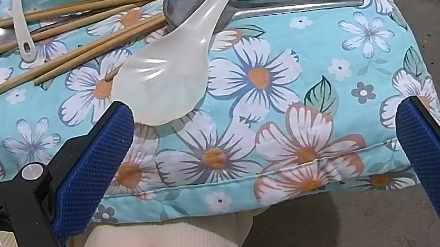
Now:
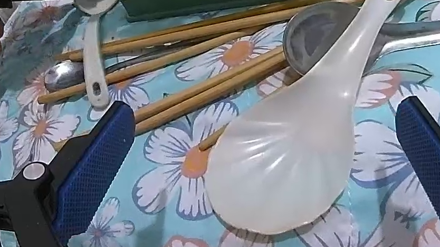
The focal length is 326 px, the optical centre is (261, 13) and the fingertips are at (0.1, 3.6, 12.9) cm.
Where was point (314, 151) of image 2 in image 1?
[180, 76]
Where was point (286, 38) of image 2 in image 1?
[164, 6]
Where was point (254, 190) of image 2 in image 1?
[141, 101]
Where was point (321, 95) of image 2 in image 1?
[186, 42]
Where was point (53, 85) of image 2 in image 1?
out of view
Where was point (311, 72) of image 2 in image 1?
[179, 28]
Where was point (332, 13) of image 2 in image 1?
out of view
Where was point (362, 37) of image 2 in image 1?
[215, 6]
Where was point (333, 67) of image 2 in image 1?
[194, 25]
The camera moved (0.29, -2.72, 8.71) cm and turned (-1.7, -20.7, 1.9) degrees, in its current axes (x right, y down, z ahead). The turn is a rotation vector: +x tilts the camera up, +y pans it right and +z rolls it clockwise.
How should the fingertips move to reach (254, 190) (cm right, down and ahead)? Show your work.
Match in image 1: (141, 101)
Lens distortion: too large to triangulate
Depth ≈ 13.3 cm
Right of the camera ≈ -0.3 cm
Down from the camera ≈ 8.1 cm
From the fingertips = (right, down, depth) − fingertips = (-0.3, 8.1, 13.3) − (0.1, 3.6, 12.9) = (-0.4, 4.5, 0.4) cm
Between the fingers? no
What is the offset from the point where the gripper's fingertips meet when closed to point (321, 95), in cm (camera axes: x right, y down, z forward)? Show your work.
Match in image 1: (186, 42)
Lens distortion: small
Without the rotation = (186, 42) rotated by (1.7, 20.7, -1.9) degrees = (306, 32)
Shift in y = 32 − 95 = -63 px
Pixels from centre = 32 − 13 = 19 px
Depth = (focal length × move down − pixels from centre × move ahead) ÷ shift = (326 × (-2.72) − 19 × 8.71) ÷ (-63) = (-886.72 − 165.49) ÷ (-63) = -1052.21 ÷ (-63) = 16.7 cm
Right of the camera ≈ 3.2 cm
Down from the camera ≈ 4.3 cm
From the fingertips = (right, down, depth) − fingertips = (3.2, 4.3, 16.7) − (0.1, 3.6, 12.9) = (3.1, 0.7, 3.8) cm
Between the fingers? no
